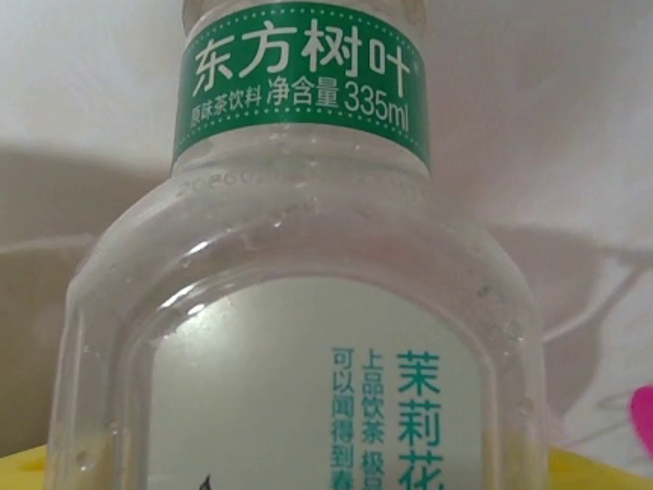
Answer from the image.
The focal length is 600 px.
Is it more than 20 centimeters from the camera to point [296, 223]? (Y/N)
N
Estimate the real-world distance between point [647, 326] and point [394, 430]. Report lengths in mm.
I'd say 427 millimeters.
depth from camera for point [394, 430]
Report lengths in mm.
Roughly 59 millimeters.
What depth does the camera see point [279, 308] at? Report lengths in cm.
About 6.0 centimeters.
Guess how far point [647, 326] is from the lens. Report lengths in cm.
42.4 centimeters or so.
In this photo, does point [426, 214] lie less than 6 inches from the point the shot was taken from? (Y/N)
Y
